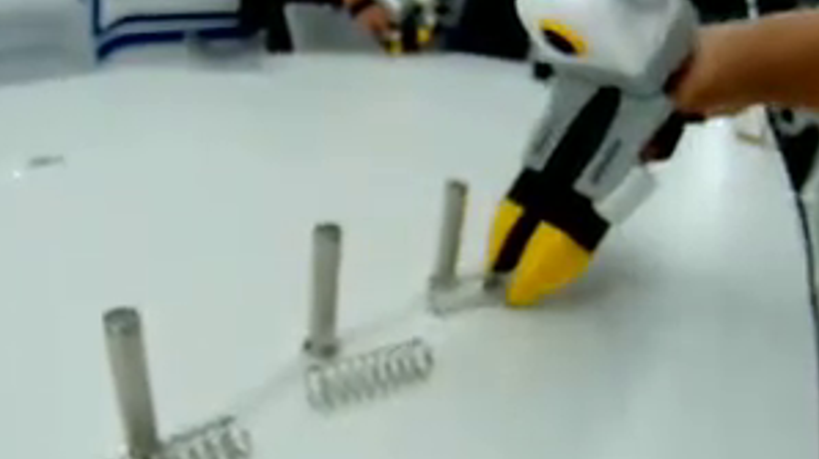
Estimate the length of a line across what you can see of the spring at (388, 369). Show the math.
Actual size ≈ 5.2 cm
Endpoints: (309, 391), (431, 358)
Size in the image = √((431 − 309)² + (391 − 358)²) = 126 px
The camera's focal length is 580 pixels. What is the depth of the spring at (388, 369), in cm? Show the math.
Distance = focal length × actual size ÷ size in the image = 580 × 5.2 ÷ 126 = 23.9 cm
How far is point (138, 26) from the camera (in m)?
2.197
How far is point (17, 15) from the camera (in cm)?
97.2
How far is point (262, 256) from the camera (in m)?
0.337
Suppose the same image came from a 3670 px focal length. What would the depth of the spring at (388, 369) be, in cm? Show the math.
Distance = focal length × actual size ÷ size in the image = 3670 × 5.2 ÷ 126 = 151.5 cm
